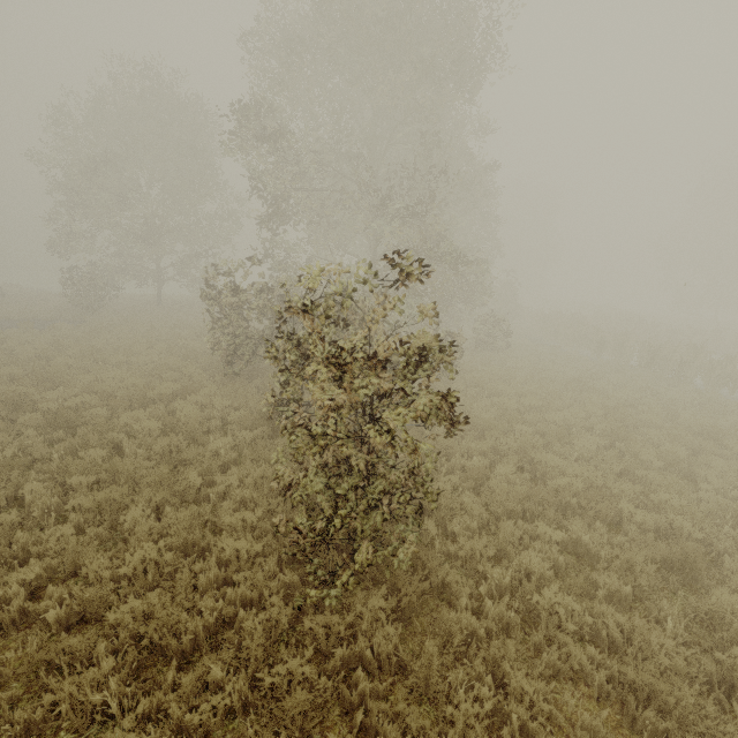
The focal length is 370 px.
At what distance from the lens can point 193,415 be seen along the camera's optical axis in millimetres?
8812

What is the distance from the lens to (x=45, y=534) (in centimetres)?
584

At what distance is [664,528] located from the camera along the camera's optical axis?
21.8 ft

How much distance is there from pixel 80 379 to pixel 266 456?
27.6ft

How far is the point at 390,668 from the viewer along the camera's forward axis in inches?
165

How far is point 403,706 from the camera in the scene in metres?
3.42

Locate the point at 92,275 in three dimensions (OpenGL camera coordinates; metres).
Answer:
(-18.75, 6.38, -25.05)

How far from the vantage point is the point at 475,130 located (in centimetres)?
2016

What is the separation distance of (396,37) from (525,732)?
19.2 meters

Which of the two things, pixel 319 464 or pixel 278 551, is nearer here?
pixel 319 464

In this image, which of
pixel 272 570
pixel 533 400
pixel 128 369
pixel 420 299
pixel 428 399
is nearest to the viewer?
pixel 428 399

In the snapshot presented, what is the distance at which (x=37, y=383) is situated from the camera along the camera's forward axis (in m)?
11.2

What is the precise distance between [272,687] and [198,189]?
2900cm

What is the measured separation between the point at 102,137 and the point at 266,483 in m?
27.8

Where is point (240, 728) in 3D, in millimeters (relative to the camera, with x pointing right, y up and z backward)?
(-1254, -3502, -3598)

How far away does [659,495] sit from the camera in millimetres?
7133

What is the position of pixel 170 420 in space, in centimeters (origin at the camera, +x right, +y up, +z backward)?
(-477, -123, -884)

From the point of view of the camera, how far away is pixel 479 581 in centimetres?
539

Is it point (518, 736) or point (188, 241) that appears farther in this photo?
point (188, 241)

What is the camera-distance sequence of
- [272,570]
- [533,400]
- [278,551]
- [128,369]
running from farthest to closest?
1. [128,369]
2. [533,400]
3. [278,551]
4. [272,570]

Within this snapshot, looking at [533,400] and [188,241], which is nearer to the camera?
[533,400]

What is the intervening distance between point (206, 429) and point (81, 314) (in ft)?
71.3

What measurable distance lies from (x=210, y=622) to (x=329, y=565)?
5.08 ft
